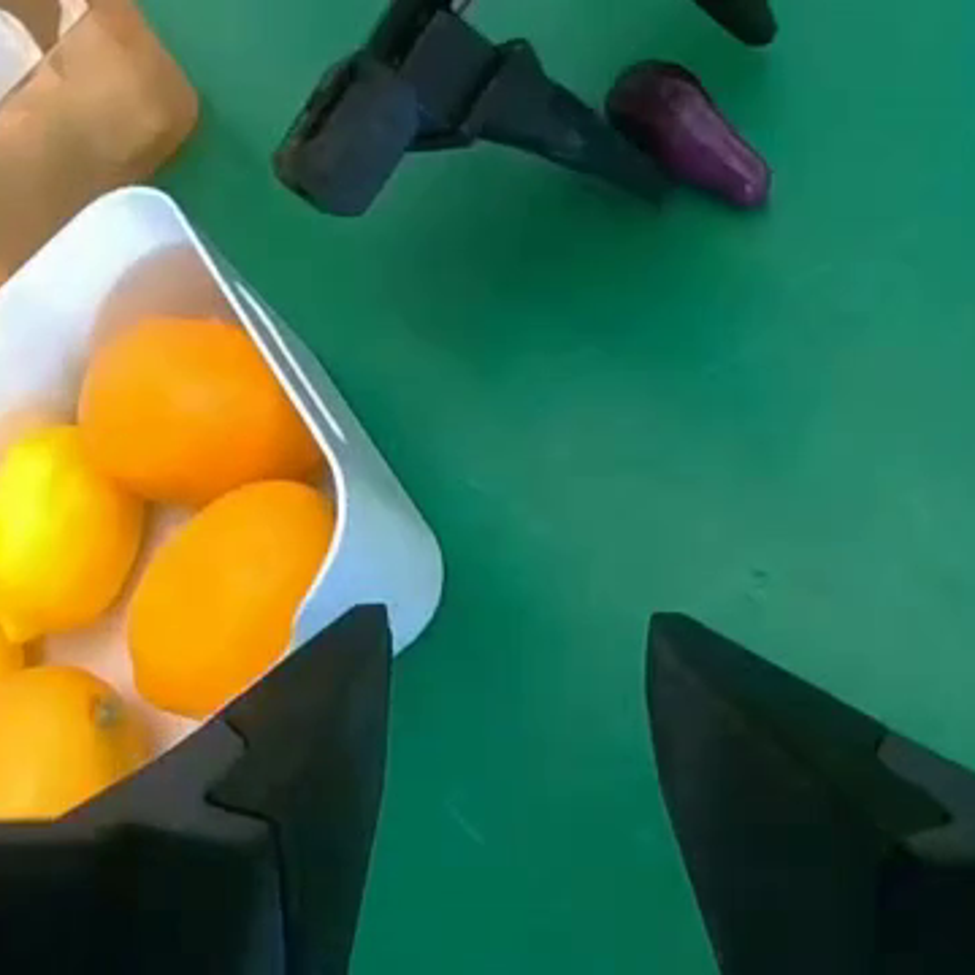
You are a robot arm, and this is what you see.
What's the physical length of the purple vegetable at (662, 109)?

5.7 cm

